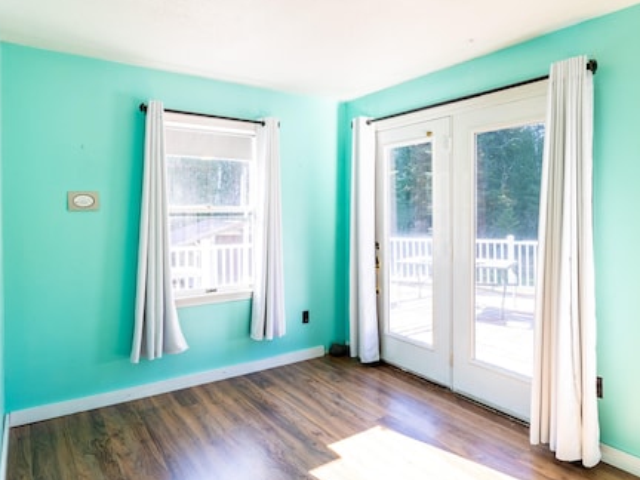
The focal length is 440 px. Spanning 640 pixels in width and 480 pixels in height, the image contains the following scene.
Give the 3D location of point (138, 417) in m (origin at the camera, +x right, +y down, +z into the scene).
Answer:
(-1.20, 1.18, 3.12)

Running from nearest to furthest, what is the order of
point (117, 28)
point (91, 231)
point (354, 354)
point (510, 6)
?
point (510, 6) → point (117, 28) → point (91, 231) → point (354, 354)

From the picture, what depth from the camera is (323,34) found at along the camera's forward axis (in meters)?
2.62

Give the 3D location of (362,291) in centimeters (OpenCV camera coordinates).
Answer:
(39, 45, 389)

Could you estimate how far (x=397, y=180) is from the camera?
3748mm

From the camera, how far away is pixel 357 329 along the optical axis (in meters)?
4.03

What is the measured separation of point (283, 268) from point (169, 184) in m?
1.20

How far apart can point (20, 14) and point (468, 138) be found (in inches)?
111

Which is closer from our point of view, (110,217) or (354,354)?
(110,217)

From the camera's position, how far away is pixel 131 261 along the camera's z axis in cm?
333

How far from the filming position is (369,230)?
384 centimetres

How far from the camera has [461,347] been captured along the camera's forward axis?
3.20m

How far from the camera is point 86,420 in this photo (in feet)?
10.2

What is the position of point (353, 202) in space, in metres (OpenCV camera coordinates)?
(0.31, -0.35, 3.91)

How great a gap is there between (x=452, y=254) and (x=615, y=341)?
1202 mm

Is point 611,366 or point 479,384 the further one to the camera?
point 479,384

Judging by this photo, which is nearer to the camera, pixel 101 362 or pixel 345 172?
pixel 101 362

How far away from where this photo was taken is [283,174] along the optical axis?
3929 millimetres

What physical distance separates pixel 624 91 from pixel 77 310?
364 cm

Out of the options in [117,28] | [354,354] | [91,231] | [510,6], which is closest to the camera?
[510,6]

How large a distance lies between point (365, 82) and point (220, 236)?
1.78 m

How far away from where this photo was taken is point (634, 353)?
86.7 inches

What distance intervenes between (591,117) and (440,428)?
2.05m
